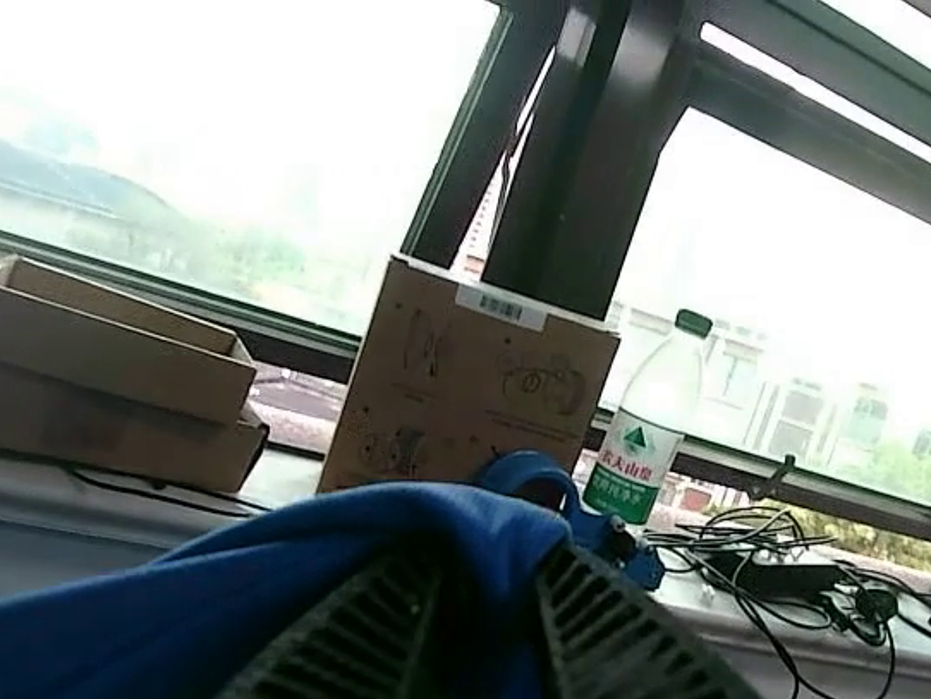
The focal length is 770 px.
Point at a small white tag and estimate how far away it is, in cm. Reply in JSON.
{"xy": [500, 308], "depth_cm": 53.1}
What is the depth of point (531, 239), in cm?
62.9
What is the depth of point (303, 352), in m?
0.701
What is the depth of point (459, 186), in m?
0.689
